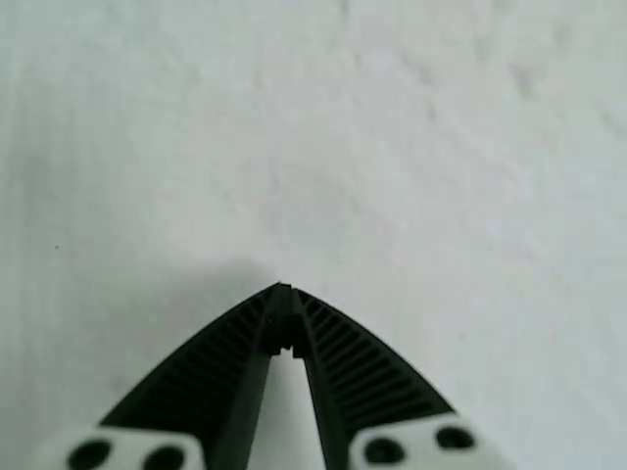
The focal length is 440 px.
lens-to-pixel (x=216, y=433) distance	8 centimetres
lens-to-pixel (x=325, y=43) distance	15 centimetres
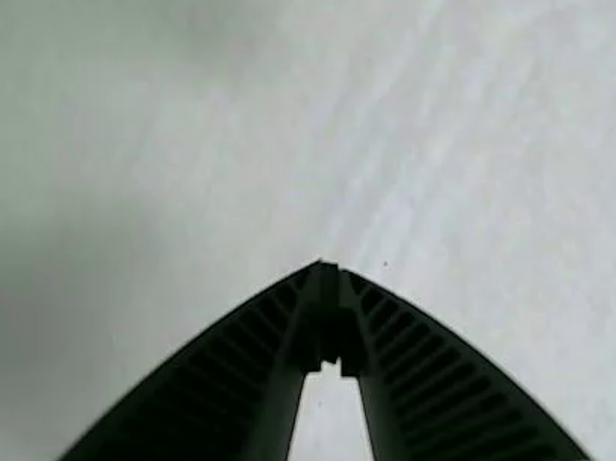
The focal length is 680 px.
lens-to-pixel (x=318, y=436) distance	20 centimetres
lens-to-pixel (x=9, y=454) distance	21 centimetres
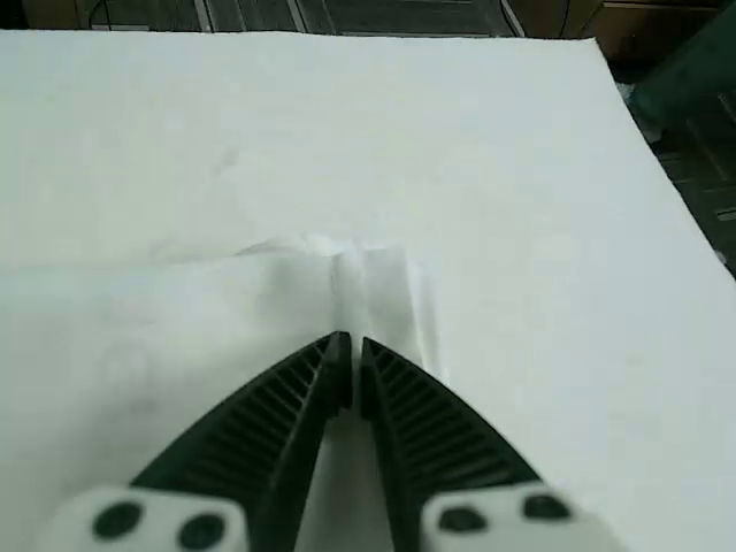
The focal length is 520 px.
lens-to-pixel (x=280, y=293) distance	16 centimetres
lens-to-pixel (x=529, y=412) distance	22 centimetres
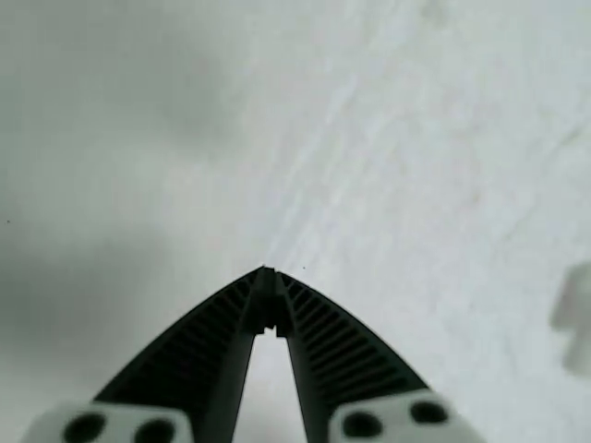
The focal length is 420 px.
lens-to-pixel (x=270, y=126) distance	16 centimetres
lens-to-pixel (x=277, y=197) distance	17 centimetres
